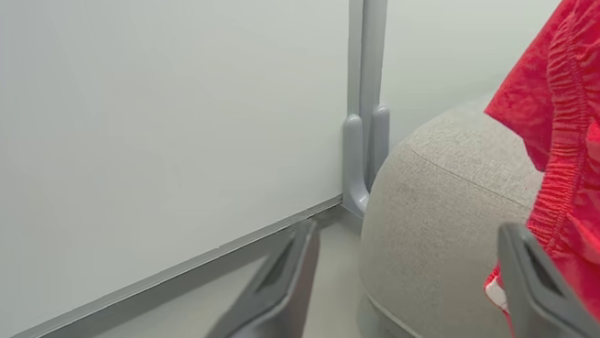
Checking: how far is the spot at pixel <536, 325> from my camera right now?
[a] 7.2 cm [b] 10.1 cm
a
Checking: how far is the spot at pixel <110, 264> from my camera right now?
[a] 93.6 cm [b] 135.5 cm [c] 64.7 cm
c
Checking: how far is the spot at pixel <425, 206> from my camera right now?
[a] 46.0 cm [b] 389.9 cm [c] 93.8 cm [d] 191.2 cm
a
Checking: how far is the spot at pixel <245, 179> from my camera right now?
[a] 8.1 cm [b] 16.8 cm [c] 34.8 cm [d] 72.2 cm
d
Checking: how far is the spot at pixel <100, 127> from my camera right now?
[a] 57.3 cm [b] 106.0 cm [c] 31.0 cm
a
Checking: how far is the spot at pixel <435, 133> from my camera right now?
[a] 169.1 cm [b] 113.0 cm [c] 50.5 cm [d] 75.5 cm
c
